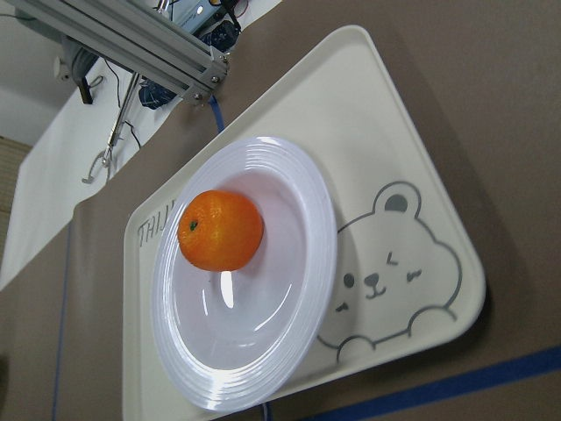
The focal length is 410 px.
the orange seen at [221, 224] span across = 6.7 cm
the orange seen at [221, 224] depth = 30.5 cm
